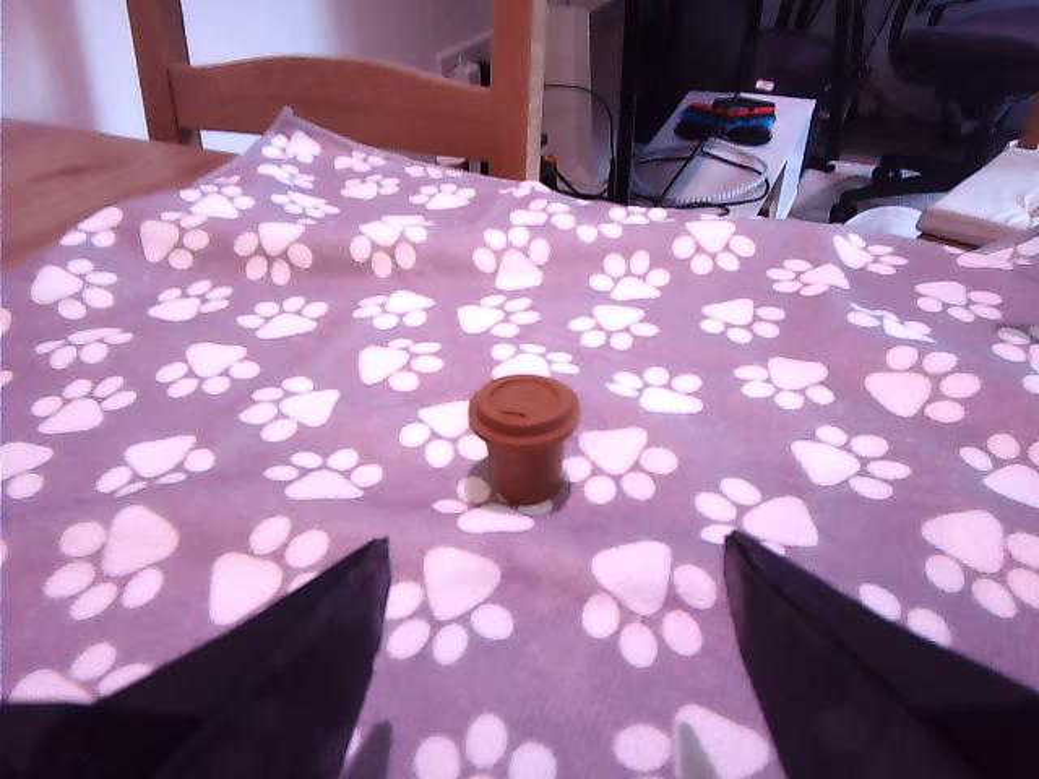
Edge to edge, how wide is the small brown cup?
About 23 millimetres
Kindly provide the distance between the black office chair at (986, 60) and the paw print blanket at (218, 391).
About 2035 millimetres
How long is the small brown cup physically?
About 37 millimetres
